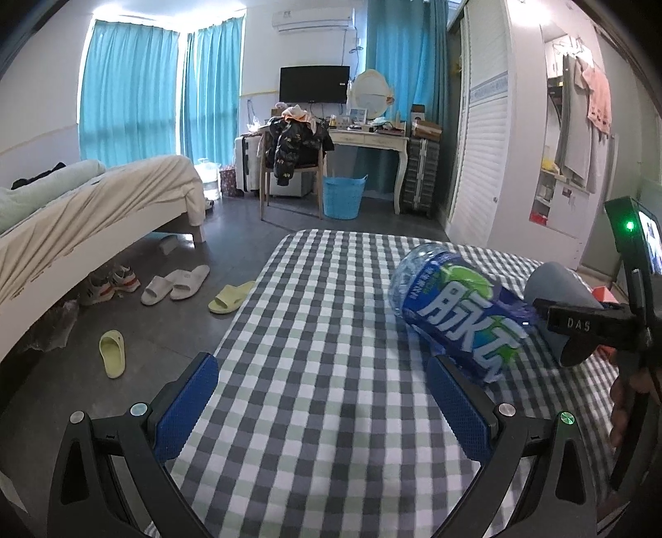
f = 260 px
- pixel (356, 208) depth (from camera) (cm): 197.0
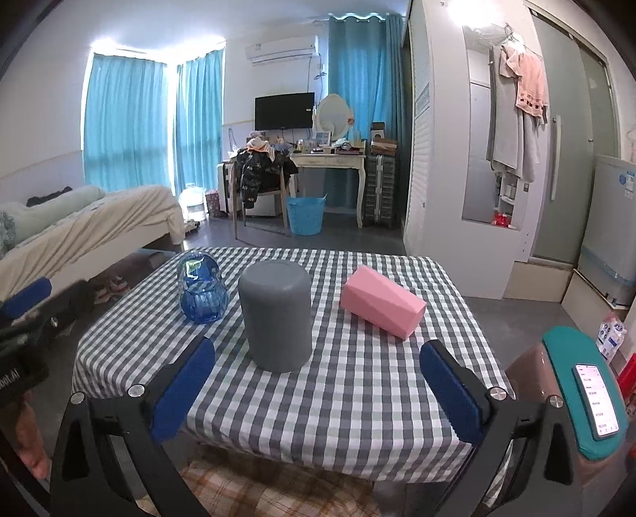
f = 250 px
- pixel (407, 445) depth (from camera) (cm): 15.6
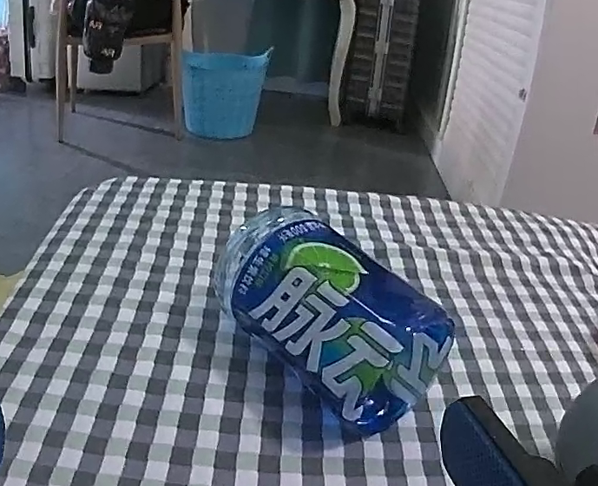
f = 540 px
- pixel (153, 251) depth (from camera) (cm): 35.0
